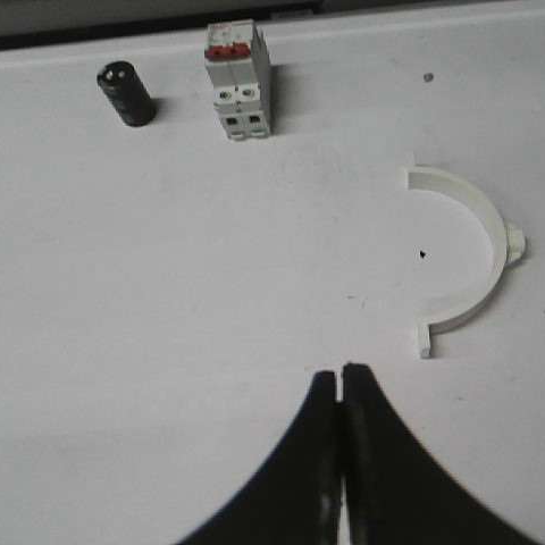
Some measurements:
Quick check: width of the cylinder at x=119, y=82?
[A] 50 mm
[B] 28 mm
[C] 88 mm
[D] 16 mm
B
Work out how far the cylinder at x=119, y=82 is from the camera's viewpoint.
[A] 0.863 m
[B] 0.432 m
B
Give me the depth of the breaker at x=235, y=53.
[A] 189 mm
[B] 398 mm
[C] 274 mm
B
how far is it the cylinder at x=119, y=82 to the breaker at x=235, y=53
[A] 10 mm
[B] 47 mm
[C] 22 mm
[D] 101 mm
D
